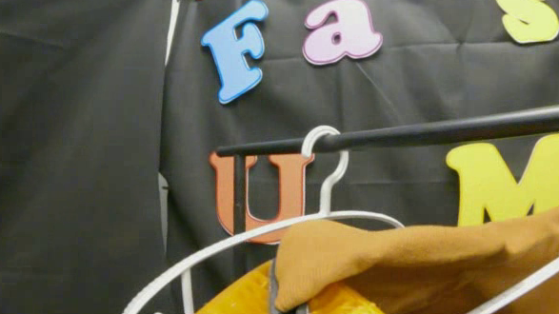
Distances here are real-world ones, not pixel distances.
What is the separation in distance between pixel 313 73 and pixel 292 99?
90mm

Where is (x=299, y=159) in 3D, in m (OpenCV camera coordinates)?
(0.043, 0.006, 0.679)

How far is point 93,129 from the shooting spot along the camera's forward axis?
71.5 cm

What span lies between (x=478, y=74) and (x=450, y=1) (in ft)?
0.77

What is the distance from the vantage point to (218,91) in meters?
0.85

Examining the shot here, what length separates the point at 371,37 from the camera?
0.67 m

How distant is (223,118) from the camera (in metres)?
0.84

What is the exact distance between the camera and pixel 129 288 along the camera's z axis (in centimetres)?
73.3

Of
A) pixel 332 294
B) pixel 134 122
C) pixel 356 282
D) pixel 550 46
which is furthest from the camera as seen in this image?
pixel 134 122

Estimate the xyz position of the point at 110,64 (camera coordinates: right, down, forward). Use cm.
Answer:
(-48.7, -28.6, 74.9)

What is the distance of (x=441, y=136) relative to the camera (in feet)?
0.57

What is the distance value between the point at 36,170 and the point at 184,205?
439mm

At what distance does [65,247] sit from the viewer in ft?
2.05

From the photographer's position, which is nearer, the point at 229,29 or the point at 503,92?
the point at 503,92

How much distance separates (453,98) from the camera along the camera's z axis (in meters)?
0.59

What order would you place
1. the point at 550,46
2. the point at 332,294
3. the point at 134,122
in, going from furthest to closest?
the point at 134,122, the point at 550,46, the point at 332,294

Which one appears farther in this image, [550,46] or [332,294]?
[550,46]

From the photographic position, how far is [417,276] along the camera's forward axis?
0.13 metres

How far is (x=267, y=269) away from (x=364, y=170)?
1.758 ft

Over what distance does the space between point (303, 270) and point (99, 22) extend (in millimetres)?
937

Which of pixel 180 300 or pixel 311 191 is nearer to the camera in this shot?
pixel 311 191

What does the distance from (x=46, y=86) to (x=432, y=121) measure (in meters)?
0.94

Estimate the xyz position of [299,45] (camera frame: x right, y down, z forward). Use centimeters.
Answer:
(4.9, -32.8, 75.1)
